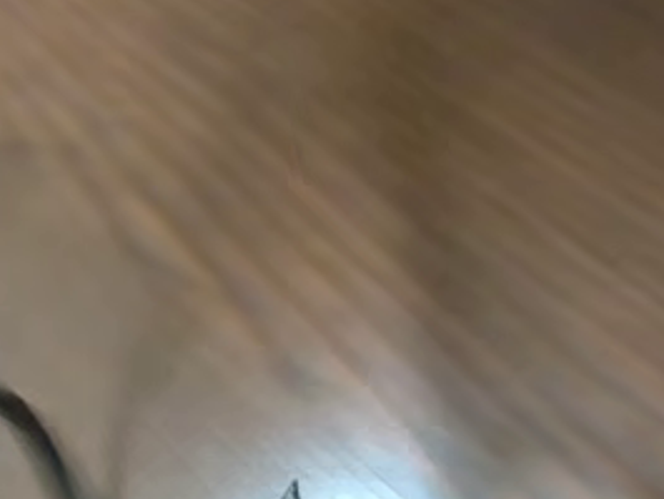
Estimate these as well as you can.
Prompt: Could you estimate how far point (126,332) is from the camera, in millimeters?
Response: Around 300 mm.

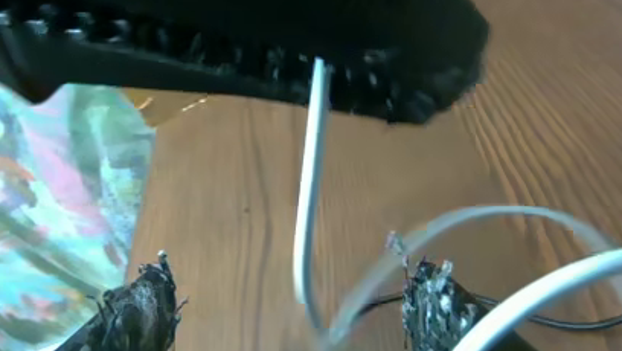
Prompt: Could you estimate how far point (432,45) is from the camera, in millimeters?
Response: Around 73 mm.

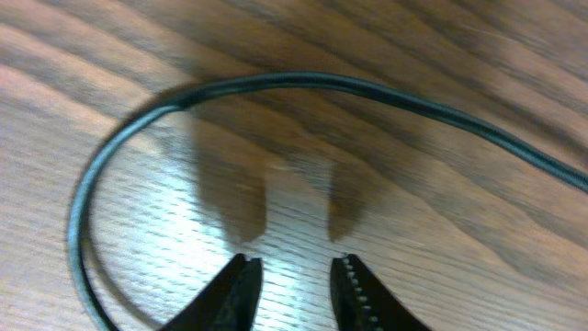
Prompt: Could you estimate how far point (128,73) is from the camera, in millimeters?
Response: Around 84 mm.

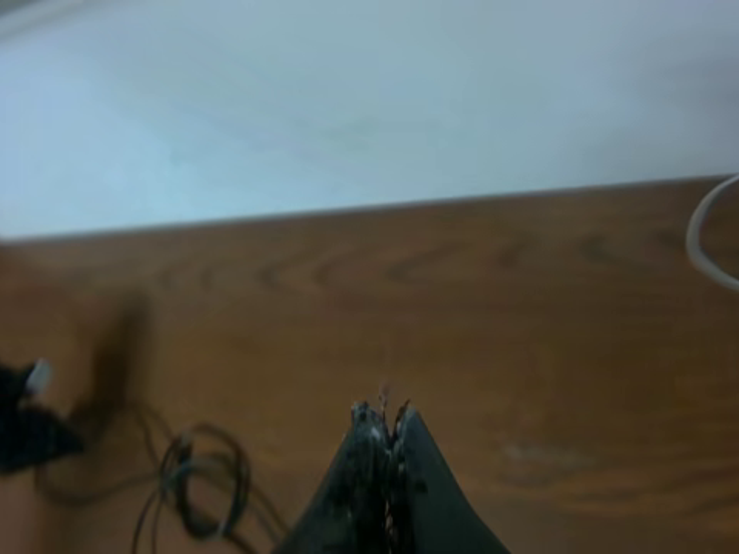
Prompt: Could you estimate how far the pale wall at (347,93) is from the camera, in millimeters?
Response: Around 525 mm.

